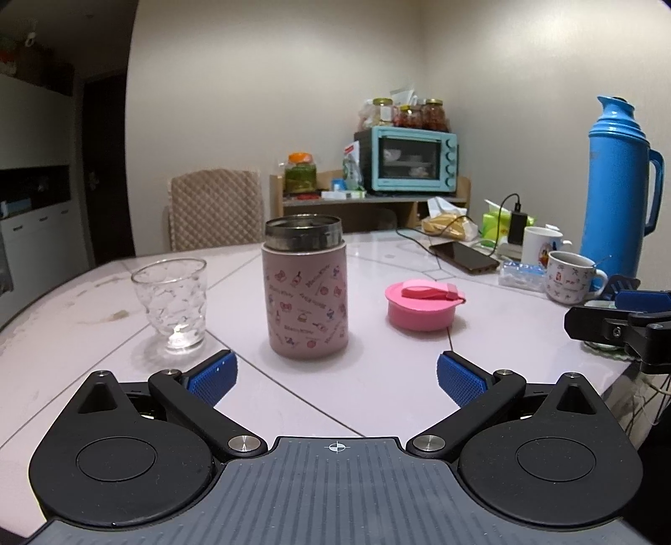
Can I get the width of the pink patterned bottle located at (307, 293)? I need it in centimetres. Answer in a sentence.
The pink patterned bottle located at (307, 293) measures 7.9 centimetres across.

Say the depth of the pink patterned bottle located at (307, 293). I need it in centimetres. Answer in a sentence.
From where the picture was taken, the pink patterned bottle located at (307, 293) is about 28.0 centimetres away.

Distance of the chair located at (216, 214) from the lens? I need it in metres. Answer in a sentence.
The camera is separated from the chair located at (216, 214) by 1.280 metres.

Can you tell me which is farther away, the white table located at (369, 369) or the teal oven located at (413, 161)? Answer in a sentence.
Comparing how far the white table located at (369, 369) and the teal oven located at (413, 161) are from the camera, the farther is the teal oven.

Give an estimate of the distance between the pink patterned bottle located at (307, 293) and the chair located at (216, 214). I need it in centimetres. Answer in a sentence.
The 3D distance between the pink patterned bottle located at (307, 293) and the chair located at (216, 214) comes to 115.2 centimetres.

